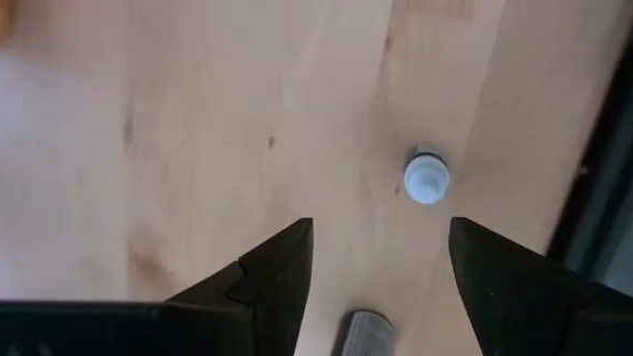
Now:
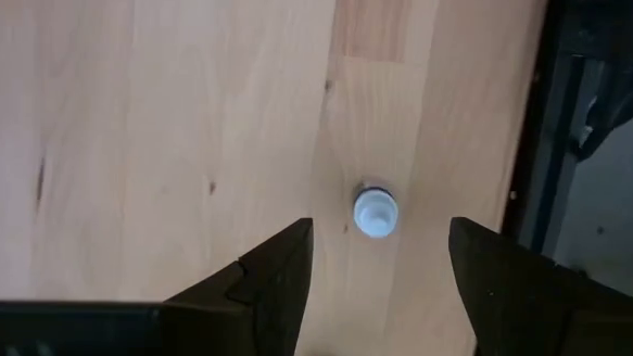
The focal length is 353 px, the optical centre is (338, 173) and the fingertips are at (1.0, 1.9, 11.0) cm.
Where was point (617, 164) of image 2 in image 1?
out of view
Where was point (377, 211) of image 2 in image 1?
[426, 178]
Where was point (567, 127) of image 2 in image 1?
out of view
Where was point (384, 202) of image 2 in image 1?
[436, 170]
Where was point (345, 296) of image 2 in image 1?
[393, 254]
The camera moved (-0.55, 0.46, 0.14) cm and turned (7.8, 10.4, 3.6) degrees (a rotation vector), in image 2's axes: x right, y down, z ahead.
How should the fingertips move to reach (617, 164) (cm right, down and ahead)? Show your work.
Same point in image 1: out of view, so can't triangulate
Depth by eye: about 17.0 cm
Right of the camera: about 13.6 cm
Down from the camera: about -0.4 cm
Offset = (right, down, depth) - fingertips = (13.6, -0.4, 17.0) - (1.0, 1.9, 11.0) = (12.6, -2.3, 6.0) cm
Between the fingers? no
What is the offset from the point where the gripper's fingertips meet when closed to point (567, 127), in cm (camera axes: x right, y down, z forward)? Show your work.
Same point in image 1: out of view, so can't triangulate
Depth by eye: about 16.5 cm
Right of the camera = (x - centre x) * depth / focal length = (567 - 338) * 16.5 / 353 = 10.7 cm
Down from the camera = (y - centre y) * depth / focal length = (127 - 173) * 16.5 / 353 = -2.2 cm
Offset = (right, down, depth) - fingertips = (10.7, -2.2, 16.5) - (1.0, 1.9, 11.0) = (9.7, -4.1, 5.5) cm
Between the fingers? no
